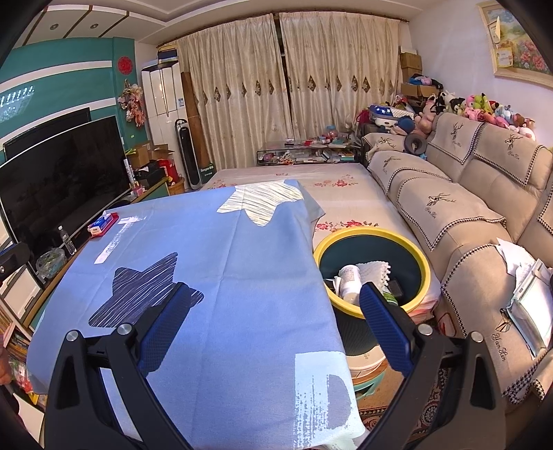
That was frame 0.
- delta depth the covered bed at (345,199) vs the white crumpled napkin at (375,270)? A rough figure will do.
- around 4 feet
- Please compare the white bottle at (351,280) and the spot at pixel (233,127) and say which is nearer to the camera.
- the white bottle at (351,280)
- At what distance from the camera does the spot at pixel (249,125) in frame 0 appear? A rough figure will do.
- around 9 feet
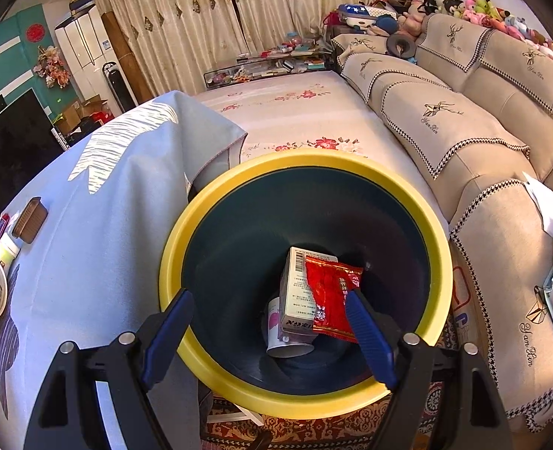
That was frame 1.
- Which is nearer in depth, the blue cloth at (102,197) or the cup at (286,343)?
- the blue cloth
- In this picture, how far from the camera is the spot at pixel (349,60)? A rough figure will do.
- around 4 feet
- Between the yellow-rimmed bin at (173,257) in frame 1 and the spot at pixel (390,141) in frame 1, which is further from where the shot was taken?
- the spot at pixel (390,141) in frame 1
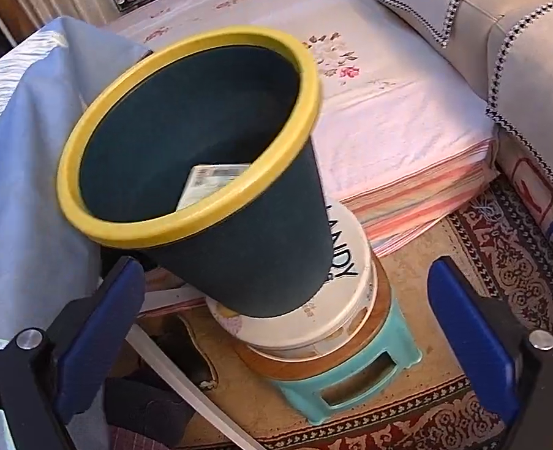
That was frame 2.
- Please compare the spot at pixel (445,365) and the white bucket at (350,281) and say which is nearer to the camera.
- the white bucket at (350,281)
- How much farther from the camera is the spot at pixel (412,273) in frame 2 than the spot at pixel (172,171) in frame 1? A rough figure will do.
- 2 feet
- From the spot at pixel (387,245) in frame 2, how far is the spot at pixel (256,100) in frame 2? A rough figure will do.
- around 2 feet
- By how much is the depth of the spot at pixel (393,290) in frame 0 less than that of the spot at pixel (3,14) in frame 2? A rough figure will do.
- 5 feet
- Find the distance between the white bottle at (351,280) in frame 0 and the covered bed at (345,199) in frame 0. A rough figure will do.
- around 4 feet
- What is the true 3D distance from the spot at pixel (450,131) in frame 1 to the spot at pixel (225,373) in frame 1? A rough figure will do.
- around 3 feet
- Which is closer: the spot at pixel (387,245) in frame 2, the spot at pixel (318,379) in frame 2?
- the spot at pixel (318,379) in frame 2
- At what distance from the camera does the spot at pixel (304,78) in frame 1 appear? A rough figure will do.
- around 6 feet
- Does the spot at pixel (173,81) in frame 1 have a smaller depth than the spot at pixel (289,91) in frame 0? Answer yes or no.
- yes
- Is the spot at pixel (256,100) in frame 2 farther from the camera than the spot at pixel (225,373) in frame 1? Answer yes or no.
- yes
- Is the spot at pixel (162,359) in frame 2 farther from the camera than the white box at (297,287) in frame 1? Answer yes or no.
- yes
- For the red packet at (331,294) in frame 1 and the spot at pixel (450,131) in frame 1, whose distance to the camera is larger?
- the spot at pixel (450,131) in frame 1
